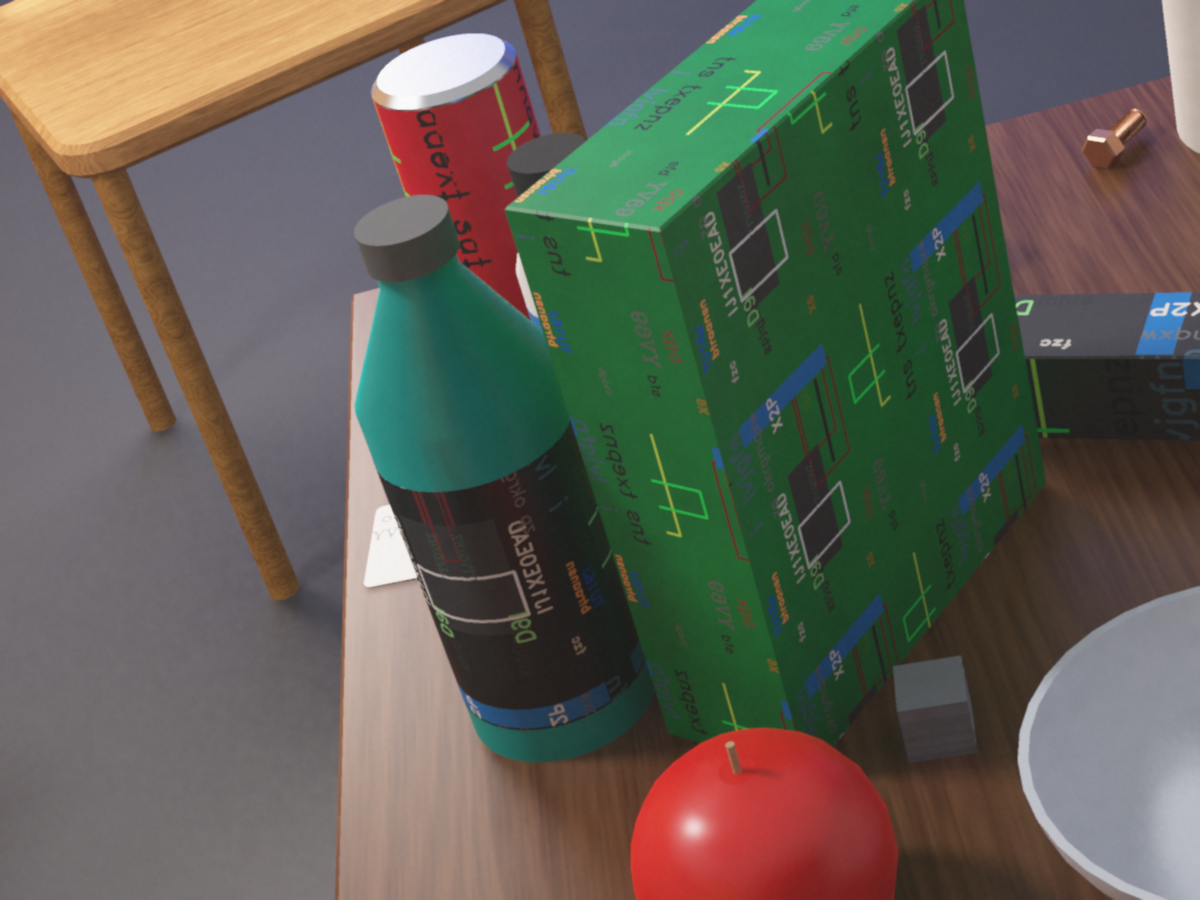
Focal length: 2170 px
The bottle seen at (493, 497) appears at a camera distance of 26.8 in.
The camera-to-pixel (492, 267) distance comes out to 38.1 in.
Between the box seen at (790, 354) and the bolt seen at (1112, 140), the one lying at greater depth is the bolt.
